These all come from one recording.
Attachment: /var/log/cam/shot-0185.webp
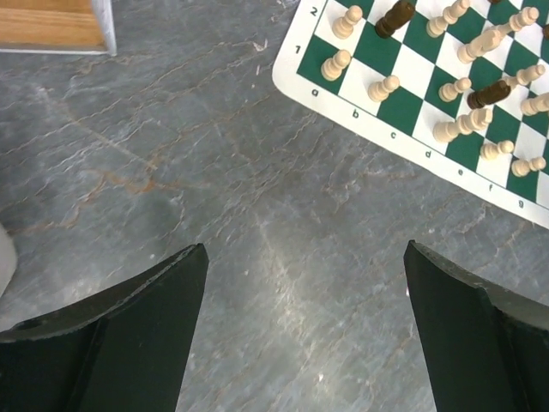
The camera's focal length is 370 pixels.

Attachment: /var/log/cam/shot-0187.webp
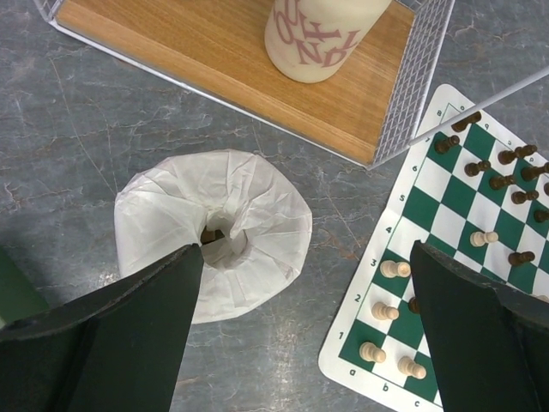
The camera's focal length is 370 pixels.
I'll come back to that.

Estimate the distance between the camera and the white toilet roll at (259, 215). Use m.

Estimated at 0.217 m.

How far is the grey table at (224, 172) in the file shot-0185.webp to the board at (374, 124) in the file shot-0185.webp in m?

approx 0.128 m

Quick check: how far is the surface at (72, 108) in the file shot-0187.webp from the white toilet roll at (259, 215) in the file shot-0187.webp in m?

The distance is about 0.197 m.

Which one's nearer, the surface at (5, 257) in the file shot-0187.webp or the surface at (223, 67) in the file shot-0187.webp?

The surface at (5, 257) in the file shot-0187.webp is nearer the lens.

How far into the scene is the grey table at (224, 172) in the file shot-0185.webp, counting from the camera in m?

It's 0.263 m away.

